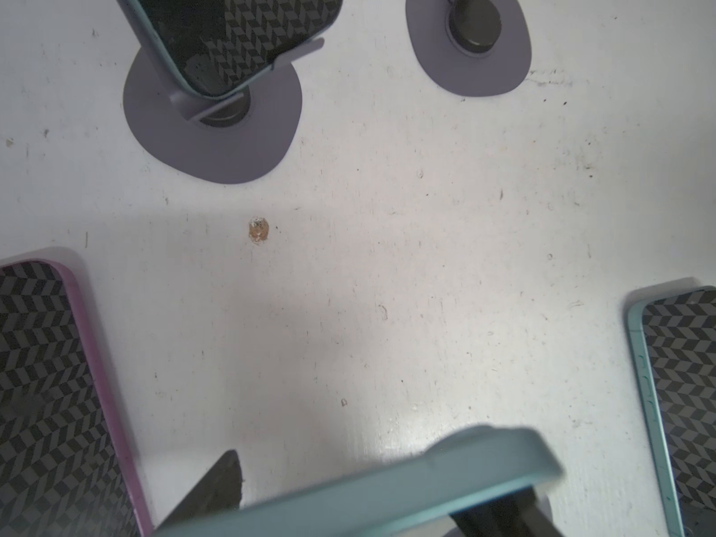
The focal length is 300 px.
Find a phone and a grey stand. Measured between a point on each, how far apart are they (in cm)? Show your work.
Phone: at (682, 338), depth ~ 18.8 cm
Grey stand: at (261, 131), depth ~ 16.0 cm
Difference in the image plane ~ 27.6 cm
Depth difference = 18.8 - 16.0 = 2.8 cm
Straight-line distance = sqrt(difference in the image plane**2 + depth difference**2) = sqrt(27.6**2 + 2.8**2) = 27.7 cm
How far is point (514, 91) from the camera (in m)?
0.194
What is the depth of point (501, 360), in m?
0.174
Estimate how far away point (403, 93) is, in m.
0.179
